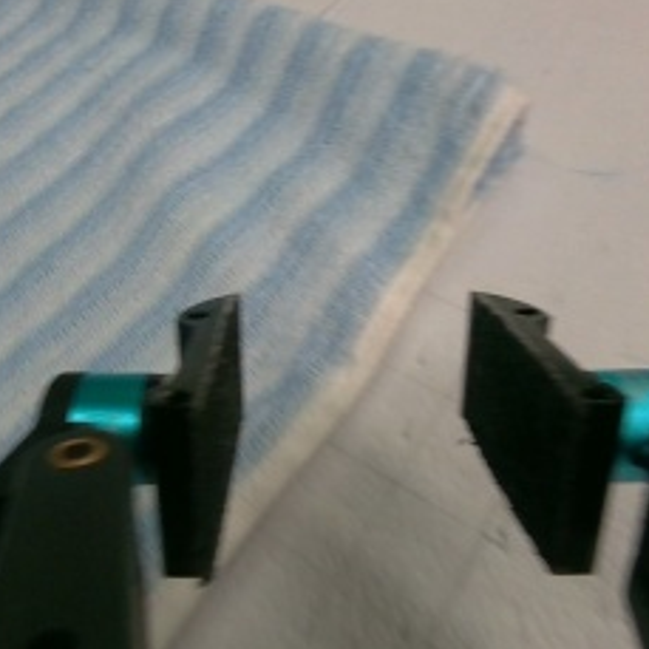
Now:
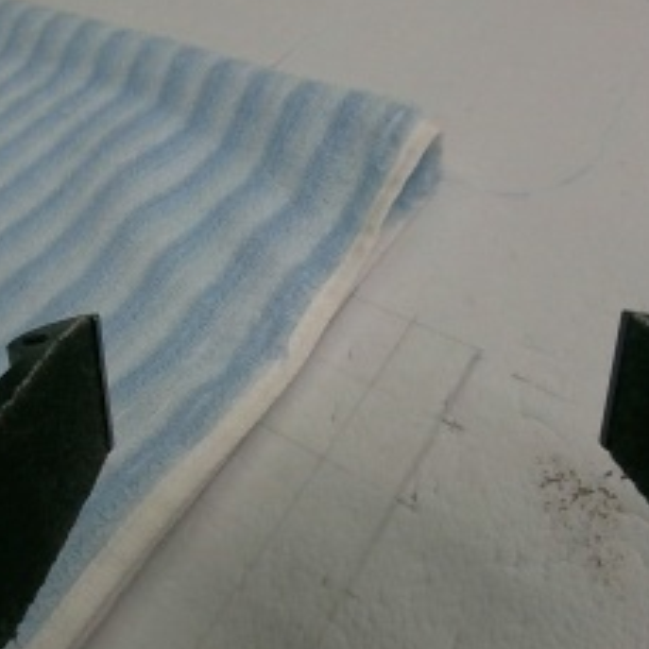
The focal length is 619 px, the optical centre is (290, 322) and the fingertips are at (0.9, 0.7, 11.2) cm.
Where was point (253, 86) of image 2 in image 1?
[306, 40]
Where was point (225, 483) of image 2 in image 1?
[289, 509]
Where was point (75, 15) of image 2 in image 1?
out of view
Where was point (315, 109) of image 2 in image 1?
[380, 69]
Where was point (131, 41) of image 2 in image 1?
out of view
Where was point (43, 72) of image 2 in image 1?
[62, 16]
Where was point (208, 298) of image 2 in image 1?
[260, 292]
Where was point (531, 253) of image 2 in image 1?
[625, 245]
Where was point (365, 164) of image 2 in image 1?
[438, 138]
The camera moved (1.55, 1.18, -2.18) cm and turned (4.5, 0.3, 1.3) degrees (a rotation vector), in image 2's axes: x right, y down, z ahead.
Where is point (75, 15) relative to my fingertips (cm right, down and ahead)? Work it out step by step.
In image 1: out of view, so can't triangulate
Estimated depth ~ 28.2 cm
Right of the camera ~ -9.9 cm
Down from the camera ~ -14.1 cm
From the fingertips = (right, down, depth) - fingertips = (-9.9, -14.1, 28.2) - (0.9, 0.7, 11.2) = (-10.8, -14.8, 17.0) cm
Would the fingertips close on that exact spot? no
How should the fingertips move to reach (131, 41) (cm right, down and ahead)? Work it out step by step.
In image 1: out of view, so can't triangulate
Estimated depth ~ 26.6 cm
Right of the camera = (x - centre x) * depth / focal length = (131 - 290) * 26.6 / 619 = -6.8 cm
Down from the camera = (y - centre y) * depth / focal length = (41 - 322) * 26.6 / 619 = -12.1 cm
From the fingertips = (right, down, depth) - fingertips = (-6.8, -12.1, 26.6) - (0.9, 0.7, 11.2) = (-7.7, -12.8, 15.4) cm
Would the fingertips close on that exact spot? no
